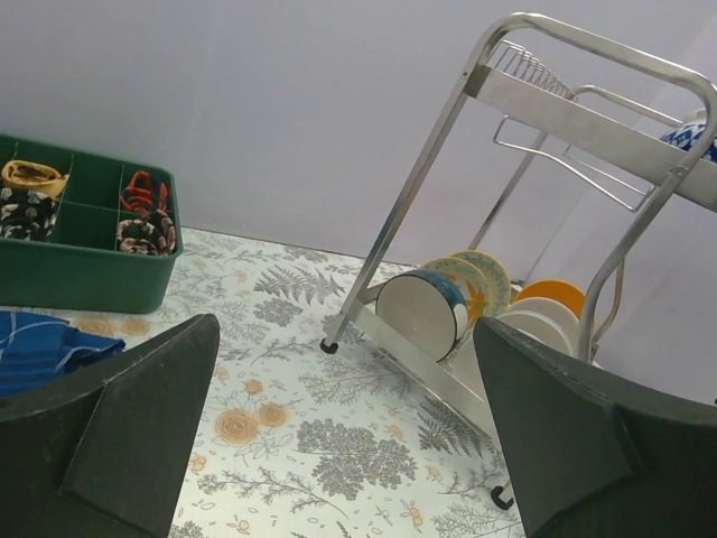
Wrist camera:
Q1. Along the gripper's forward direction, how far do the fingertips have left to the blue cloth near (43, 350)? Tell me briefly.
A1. Around 8 cm to go.

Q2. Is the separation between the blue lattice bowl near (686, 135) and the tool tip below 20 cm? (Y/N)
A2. N

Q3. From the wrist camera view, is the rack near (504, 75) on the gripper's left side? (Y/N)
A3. N

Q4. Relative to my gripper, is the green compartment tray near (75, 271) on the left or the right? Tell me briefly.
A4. Going by the photo, left.

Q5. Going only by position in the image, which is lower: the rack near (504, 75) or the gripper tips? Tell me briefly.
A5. In the image, the gripper tips appear lower than the rack near (504, 75).

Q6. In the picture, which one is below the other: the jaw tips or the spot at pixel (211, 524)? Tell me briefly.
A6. In the picture, the spot at pixel (211, 524) is below the jaw tips.

